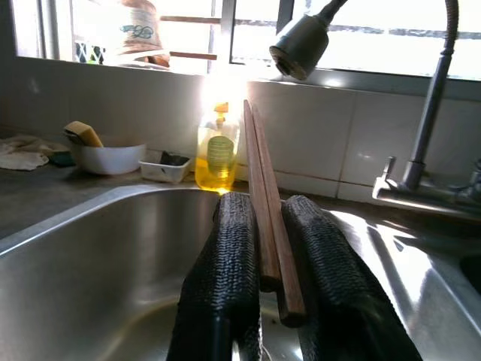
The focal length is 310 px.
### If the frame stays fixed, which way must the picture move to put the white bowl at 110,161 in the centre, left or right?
right

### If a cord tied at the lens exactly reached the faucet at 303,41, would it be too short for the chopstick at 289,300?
no

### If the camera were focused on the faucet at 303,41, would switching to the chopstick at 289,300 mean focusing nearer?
yes

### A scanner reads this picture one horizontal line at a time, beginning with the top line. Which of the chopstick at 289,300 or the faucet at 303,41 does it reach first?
the faucet

